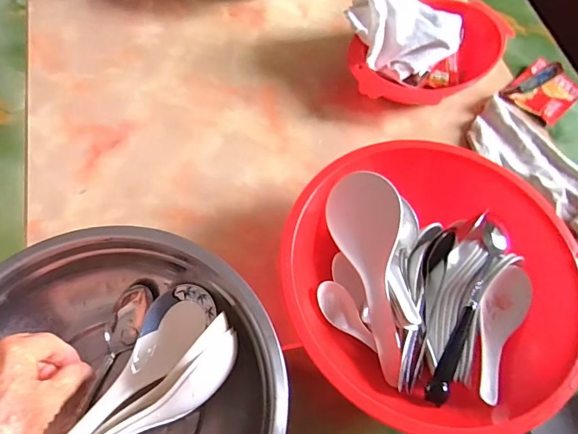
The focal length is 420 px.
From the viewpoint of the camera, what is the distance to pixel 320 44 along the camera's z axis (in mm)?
557

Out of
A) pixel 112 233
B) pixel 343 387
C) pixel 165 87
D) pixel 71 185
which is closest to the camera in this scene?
pixel 343 387

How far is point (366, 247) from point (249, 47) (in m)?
0.321

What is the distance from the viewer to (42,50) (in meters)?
0.511

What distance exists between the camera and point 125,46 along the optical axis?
526mm

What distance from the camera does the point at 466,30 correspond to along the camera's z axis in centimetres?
53.9

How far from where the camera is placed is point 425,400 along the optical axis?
13.34 inches

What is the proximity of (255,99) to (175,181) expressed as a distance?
0.145 m

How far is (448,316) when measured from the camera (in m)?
0.372

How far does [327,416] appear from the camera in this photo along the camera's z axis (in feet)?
1.171

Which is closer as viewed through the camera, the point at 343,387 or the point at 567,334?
the point at 343,387

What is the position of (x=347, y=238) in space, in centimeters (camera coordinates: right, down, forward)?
(5.2, 2.0, 38.4)

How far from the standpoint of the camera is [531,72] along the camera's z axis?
562mm

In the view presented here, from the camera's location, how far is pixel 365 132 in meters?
0.504

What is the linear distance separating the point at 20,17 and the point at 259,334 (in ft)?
1.694

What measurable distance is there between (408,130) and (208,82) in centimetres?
24.5

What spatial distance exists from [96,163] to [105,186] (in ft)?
0.103

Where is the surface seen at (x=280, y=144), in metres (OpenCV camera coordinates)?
(-0.011, -0.082, 0.485)

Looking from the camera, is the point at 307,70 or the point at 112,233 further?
the point at 307,70

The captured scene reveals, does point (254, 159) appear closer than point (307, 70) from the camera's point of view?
Yes

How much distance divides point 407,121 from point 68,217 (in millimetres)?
392

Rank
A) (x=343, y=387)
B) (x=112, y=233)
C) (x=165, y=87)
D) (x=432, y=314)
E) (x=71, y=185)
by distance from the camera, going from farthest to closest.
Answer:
(x=165, y=87), (x=71, y=185), (x=432, y=314), (x=112, y=233), (x=343, y=387)

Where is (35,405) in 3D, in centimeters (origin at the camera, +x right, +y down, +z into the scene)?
(-16.5, 12.3, 26.1)
